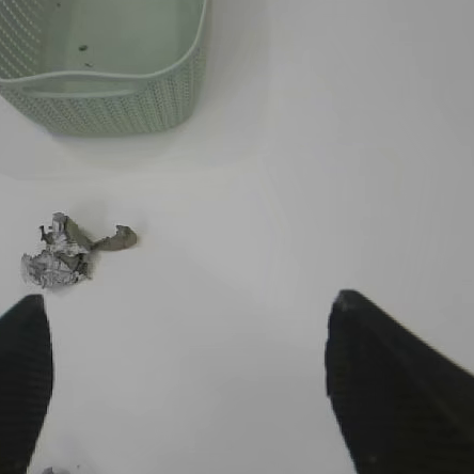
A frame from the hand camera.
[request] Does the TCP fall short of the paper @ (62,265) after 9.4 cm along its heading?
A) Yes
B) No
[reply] A
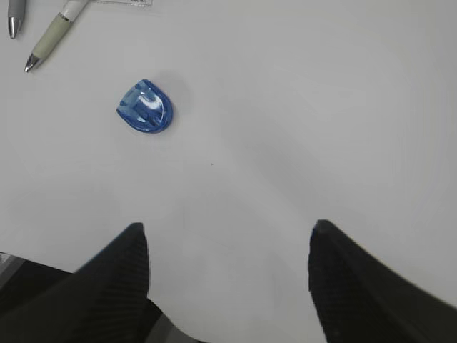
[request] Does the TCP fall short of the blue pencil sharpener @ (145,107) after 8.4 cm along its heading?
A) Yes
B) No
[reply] A
